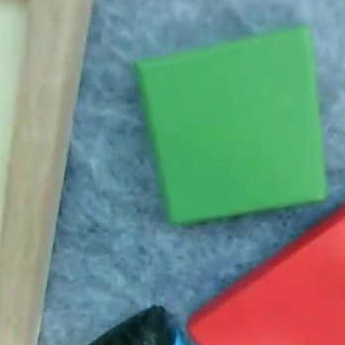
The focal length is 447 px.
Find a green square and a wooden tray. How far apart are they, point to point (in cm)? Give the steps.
Green square: pixel (232, 122), depth ≈ 9.1 cm
Wooden tray: pixel (53, 167), depth ≈ 9.6 cm
Difference in the image plane ≈ 3.9 cm
Depth difference = 9.6 - 9.1 = 0.5 cm
Distance = sqrt(difference in the image plane^2 + depth difference^2) = sqrt(3.9^2 + 0.5^2) = 3.9 cm
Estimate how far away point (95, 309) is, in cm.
11.7
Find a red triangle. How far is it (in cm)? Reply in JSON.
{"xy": [321, 316], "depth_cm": 10.4}
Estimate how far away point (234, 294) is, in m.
0.105
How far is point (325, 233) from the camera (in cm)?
9.8
